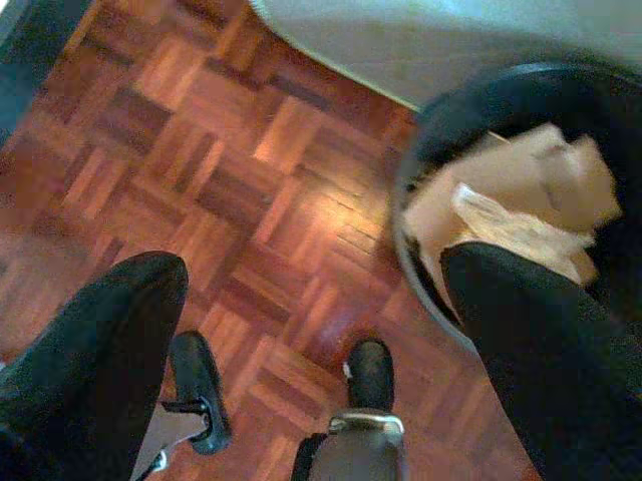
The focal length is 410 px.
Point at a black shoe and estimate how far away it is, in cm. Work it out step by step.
Location: (368, 368)
Edge pixels: (346, 375), (393, 375)
Size in pixels = 393 − 346 = 47 px
Actual size ≈ 7.1 cm
Distance = focal length × actual size / size in pixels = 410 × 7.1 / 47 = 61.9 cm
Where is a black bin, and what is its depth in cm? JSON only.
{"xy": [594, 100], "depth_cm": 39.8}
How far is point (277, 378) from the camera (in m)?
0.666
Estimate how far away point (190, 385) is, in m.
0.642
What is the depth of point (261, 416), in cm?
66.4
